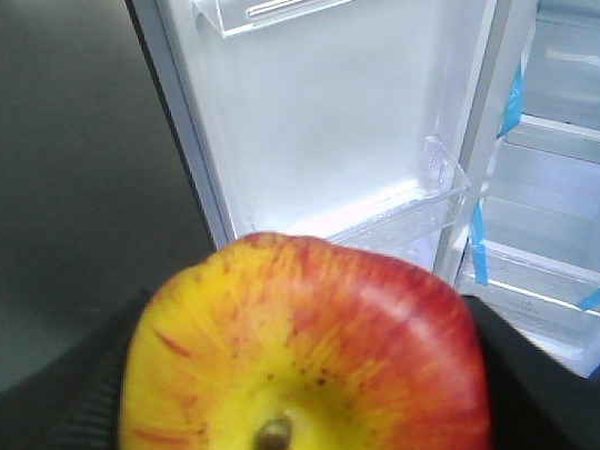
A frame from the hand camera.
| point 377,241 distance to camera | 70.5 centimetres |
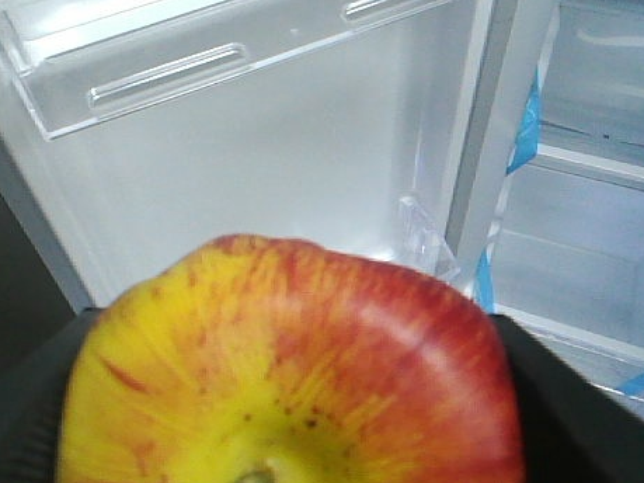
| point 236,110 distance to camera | 46.9 centimetres |
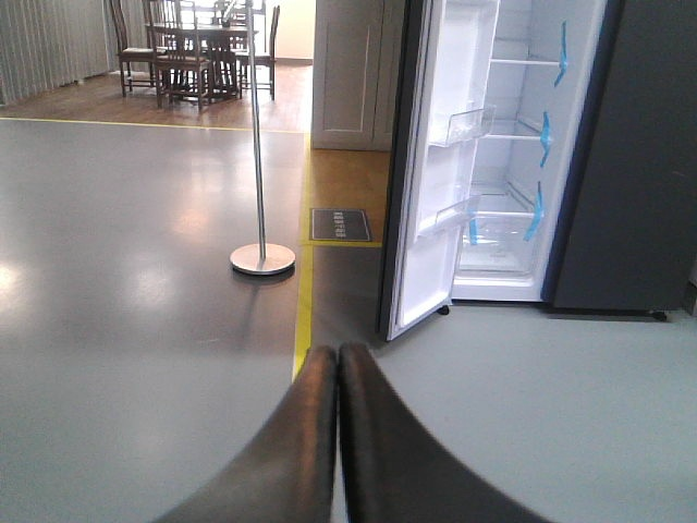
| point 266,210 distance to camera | 290.9 centimetres |
